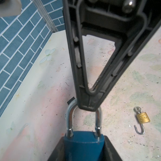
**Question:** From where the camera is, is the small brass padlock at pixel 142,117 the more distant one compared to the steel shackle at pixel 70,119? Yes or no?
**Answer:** Yes.

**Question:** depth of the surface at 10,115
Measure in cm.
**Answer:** 39.2cm.

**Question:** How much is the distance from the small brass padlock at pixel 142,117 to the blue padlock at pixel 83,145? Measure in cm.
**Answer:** 18.2cm.

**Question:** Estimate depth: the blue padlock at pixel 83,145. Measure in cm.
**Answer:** 7.4cm.

